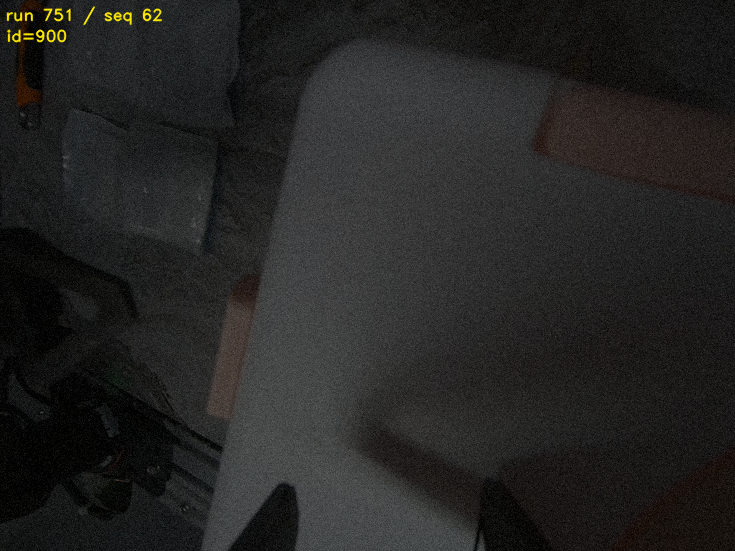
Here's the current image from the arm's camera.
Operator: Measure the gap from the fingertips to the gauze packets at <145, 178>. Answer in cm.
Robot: That's about 36.9 centimetres.
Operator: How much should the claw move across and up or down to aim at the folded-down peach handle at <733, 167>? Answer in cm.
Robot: 7.0 centimetres right and 7.7 centimetres up in the end effector's frame.
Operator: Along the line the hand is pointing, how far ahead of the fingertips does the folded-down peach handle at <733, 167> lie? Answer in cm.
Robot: 1.7 centimetres more.
